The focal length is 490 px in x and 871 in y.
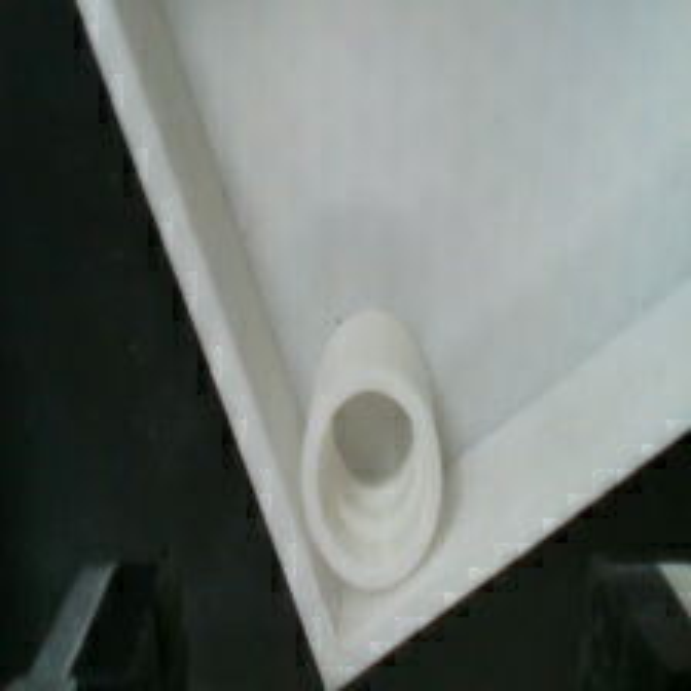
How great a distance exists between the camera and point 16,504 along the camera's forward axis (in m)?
0.15

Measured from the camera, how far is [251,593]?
0.15 meters

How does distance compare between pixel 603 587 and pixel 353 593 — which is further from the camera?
pixel 353 593

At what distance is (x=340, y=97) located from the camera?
127 millimetres

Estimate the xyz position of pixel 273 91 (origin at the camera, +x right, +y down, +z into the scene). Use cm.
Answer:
(-2.0, -3.6, 12.7)

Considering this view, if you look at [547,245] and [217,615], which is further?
[217,615]

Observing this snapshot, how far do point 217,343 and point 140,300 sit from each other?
44mm

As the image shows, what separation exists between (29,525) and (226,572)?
6.2 centimetres

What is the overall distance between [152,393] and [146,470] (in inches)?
0.57

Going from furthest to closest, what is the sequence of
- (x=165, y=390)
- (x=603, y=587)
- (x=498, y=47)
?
(x=165, y=390)
(x=498, y=47)
(x=603, y=587)

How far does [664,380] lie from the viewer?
0.12 m

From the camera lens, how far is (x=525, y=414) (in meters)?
0.14

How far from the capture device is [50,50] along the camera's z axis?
0.419 feet

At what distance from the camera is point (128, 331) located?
0.14 meters

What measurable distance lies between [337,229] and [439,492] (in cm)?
4.7

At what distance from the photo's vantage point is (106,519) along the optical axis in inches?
5.95

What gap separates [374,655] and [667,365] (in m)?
0.08

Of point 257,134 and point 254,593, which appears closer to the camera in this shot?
point 257,134

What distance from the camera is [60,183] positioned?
0.13 m

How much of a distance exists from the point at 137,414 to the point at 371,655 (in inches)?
3.11

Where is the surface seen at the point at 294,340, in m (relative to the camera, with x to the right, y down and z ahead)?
(-0.016, 0.000, 0.138)

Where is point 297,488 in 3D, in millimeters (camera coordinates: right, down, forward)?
(-13, 21, 121)

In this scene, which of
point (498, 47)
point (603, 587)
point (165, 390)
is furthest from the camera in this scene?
point (165, 390)
